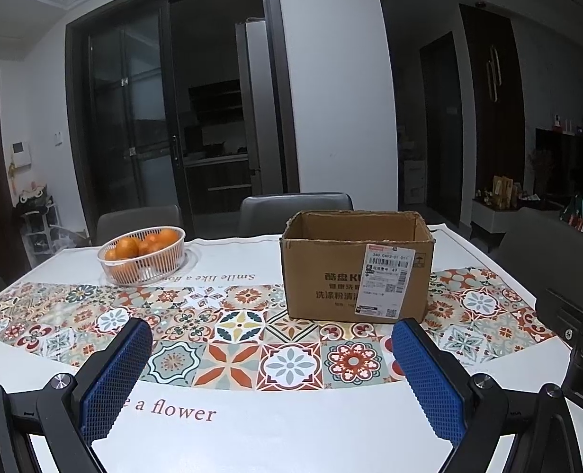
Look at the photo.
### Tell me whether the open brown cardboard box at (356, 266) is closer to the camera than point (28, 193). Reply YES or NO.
YES

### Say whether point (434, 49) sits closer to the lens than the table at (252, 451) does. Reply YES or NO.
NO

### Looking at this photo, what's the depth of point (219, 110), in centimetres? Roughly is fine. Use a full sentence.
The depth of point (219, 110) is 351cm.

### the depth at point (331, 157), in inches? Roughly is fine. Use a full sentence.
Looking through the camera, point (331, 157) is about 63in away.

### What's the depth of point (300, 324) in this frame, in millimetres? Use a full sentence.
Point (300, 324) appears at a camera distance of 480mm.

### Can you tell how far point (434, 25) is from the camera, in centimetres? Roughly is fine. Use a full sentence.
Measured from the camera, point (434, 25) is 236cm away.

